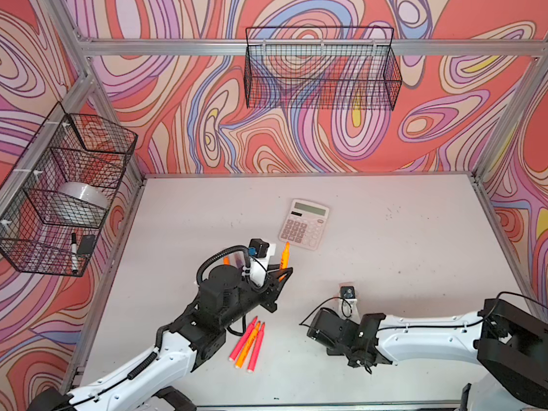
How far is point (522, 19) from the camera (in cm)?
91.3
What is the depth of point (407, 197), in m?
1.184
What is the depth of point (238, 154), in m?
1.212
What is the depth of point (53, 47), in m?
0.847
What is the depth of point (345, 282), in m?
0.972
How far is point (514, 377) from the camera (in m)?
0.442
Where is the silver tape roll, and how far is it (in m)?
(76, 204), 0.709 m
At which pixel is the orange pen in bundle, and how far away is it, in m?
(253, 334), 0.869 m
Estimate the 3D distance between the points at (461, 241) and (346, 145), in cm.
47.2
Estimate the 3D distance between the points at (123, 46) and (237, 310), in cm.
73.2
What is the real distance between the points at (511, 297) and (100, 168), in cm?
82.4
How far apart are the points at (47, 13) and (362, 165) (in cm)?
96.7
